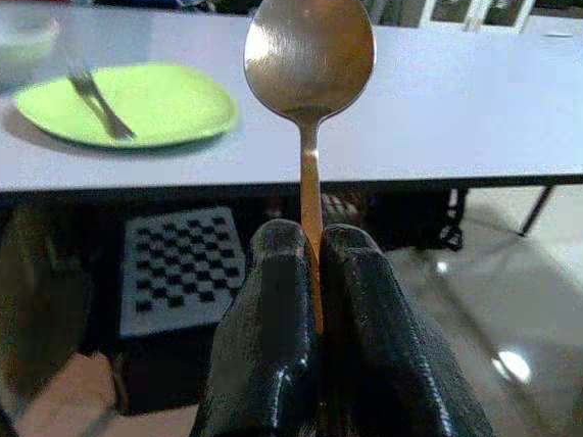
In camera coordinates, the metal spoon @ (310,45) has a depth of 129 mm.
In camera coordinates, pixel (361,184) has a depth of 365 mm.
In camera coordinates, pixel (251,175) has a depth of 337 mm.
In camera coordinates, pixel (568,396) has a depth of 930 mm.
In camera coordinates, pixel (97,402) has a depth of 828 mm.
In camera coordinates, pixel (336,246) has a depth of 85 mm.
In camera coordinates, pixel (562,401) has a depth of 921 mm.
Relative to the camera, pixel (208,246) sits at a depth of 909 mm.
